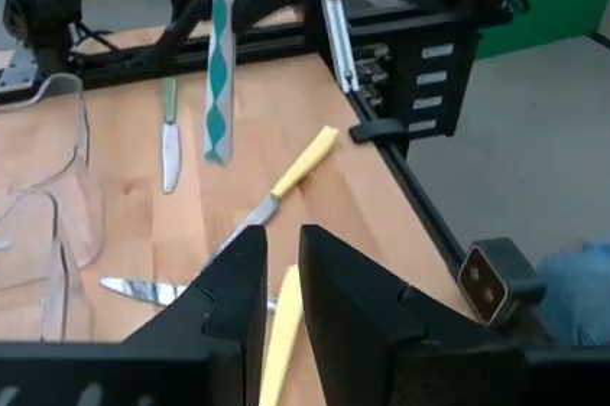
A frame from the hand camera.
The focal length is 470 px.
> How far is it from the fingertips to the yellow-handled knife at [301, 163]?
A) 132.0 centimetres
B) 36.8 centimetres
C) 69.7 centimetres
B)
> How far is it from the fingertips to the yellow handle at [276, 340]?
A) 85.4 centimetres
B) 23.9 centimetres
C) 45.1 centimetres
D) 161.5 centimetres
B)
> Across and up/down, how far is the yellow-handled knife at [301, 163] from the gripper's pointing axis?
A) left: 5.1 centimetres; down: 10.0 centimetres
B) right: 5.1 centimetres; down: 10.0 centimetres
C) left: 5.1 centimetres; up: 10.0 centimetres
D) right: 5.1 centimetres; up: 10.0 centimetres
B)
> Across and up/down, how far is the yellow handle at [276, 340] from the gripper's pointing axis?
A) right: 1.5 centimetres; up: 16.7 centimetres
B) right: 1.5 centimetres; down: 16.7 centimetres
B)
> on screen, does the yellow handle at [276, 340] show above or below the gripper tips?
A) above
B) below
B)
